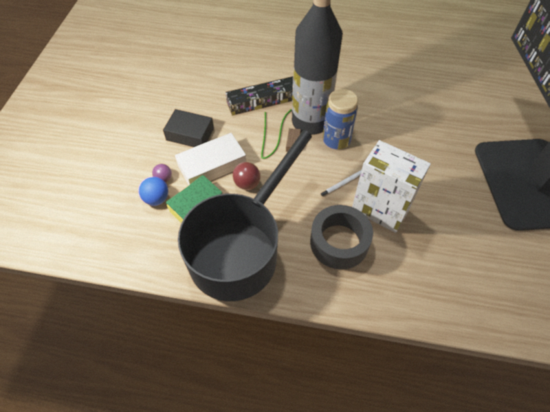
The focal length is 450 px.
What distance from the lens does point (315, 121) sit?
97.6 cm

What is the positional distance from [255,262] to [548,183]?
1.963 ft

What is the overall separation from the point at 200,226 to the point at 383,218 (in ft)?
1.138

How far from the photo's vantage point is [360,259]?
2.700 ft

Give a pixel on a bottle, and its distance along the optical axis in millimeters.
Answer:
(315,66), 850 millimeters

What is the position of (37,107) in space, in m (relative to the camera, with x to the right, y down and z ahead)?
(-0.554, -0.230, 1.058)

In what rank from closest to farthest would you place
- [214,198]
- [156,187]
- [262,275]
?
[262,275], [214,198], [156,187]

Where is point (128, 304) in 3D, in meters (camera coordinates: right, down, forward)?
(-0.495, 0.333, 1.532)

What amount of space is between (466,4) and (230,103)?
761mm

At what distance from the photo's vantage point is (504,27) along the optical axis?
1215 mm

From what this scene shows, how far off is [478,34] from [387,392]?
3.461 feet

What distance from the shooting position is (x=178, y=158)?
929 mm

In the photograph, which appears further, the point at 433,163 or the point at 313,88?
the point at 433,163

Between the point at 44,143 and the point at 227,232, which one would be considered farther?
the point at 44,143

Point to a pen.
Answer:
[340,183]

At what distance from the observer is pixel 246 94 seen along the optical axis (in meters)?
1.031

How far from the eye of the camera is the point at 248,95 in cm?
102.8

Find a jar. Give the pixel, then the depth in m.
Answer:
(339, 119), 0.903 m

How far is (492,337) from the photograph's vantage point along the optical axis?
768 mm

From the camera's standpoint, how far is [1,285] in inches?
61.74
